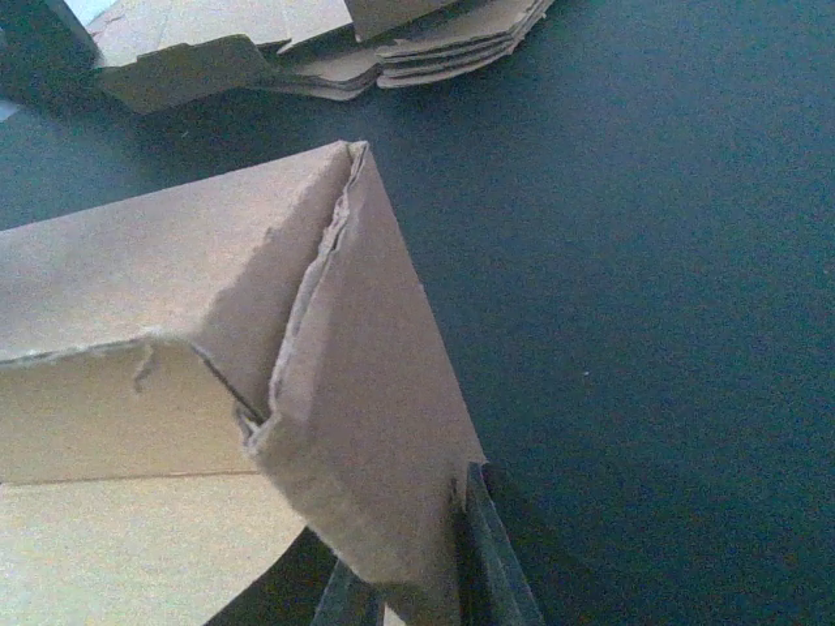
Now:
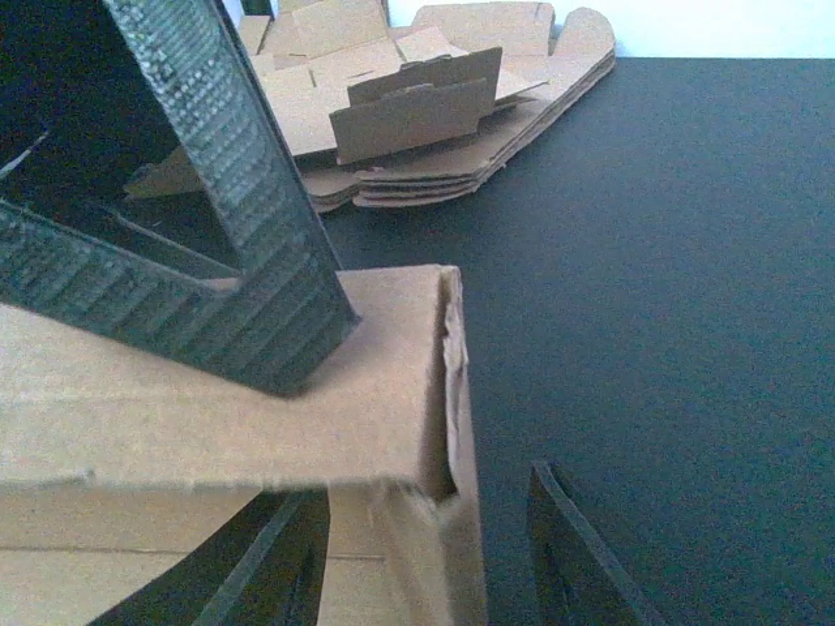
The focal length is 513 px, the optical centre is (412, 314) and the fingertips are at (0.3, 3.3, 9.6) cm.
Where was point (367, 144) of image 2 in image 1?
[381, 13]
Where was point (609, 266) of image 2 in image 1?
[668, 129]
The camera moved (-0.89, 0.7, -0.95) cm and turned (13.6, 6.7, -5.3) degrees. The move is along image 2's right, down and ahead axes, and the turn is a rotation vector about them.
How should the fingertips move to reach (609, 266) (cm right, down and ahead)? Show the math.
In image 1: (668, 129)
Lens distortion: small, but the point shifts too little to triangulate reliably
Depth ~ 23.4 cm
Right of the camera = (x - centre x) * depth / focal length = (609 - 412) * 23.4 / 513 = 9.0 cm
Down from the camera = (y - centre y) * depth / focal length = (266 - 314) * 23.4 / 513 = -2.2 cm
From the fingertips = (right, down, depth) - fingertips = (9.0, -2.2, 23.4) - (0.3, 3.3, 9.6) = (8.7, -5.5, 13.8) cm
Would the fingertips close on that exact spot? no
